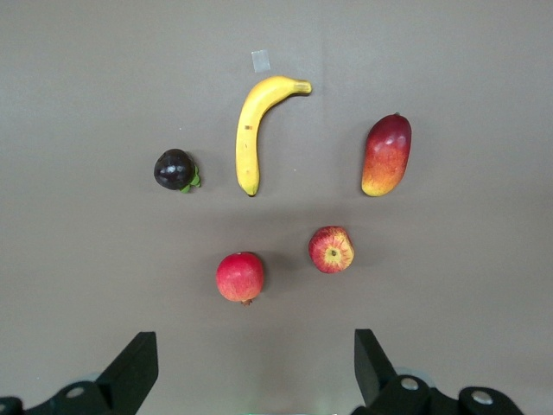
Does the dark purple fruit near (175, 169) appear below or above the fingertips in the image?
Above.
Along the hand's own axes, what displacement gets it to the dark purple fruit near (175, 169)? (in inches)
Left: 5.6 in, up: 3.7 in and forward: 13.3 in.
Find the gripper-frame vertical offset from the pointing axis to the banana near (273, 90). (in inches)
Up: 8.1 in.
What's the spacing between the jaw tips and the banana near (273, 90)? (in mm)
393 mm.
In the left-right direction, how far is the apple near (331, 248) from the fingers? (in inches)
Right: 3.4 in.
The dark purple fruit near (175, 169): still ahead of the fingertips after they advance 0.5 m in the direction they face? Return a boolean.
False
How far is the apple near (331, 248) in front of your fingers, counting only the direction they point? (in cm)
33.3 cm.
